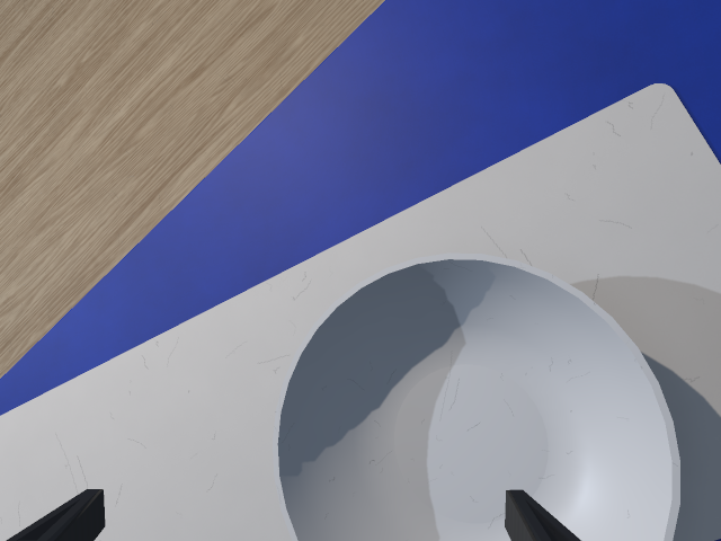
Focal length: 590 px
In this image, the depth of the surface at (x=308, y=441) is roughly 300 millimetres.
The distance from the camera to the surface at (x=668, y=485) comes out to 233 millimetres.
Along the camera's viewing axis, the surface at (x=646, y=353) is 280 millimetres out.
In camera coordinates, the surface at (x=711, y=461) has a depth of 264 millimetres.
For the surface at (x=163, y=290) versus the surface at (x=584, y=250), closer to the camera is the surface at (x=584, y=250).
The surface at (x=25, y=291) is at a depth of 1343 millimetres.
